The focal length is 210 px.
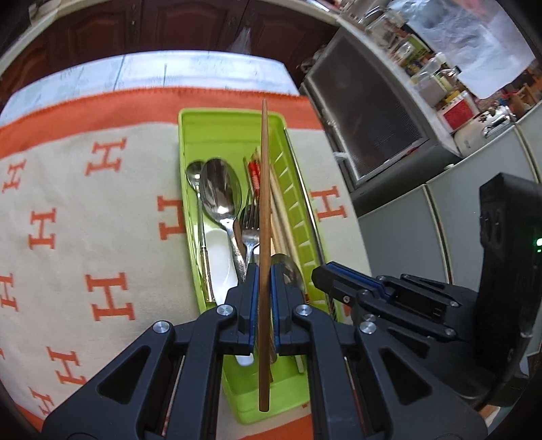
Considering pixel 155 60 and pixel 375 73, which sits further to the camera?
pixel 375 73

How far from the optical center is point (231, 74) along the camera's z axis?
0.29 m

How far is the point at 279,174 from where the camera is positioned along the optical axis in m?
0.23

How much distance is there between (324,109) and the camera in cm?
67.9

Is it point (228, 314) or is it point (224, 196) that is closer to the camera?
point (228, 314)

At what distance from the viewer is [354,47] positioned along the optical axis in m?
0.50

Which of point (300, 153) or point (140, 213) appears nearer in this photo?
point (140, 213)

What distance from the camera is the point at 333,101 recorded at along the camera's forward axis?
0.65 meters

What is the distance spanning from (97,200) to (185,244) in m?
0.10

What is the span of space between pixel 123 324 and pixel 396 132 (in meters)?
0.67

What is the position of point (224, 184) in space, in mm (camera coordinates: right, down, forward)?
(-37, -25, 182)

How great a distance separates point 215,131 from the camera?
0.21 metres

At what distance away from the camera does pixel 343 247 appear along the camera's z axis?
0.23m

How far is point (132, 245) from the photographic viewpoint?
6.23 inches

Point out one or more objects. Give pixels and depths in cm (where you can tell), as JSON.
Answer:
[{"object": "lime green tray", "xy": [216, 128], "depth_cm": 20.8}, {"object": "long brown wooden chopstick", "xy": [264, 169], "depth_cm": 14.1}, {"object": "cream cloth", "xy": [84, 210]}, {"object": "fork", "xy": [250, 220], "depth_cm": 19.6}]

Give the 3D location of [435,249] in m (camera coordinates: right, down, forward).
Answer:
(0.425, 0.092, 0.387)

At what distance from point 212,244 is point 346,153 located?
58.7 centimetres

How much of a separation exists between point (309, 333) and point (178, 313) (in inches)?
5.26
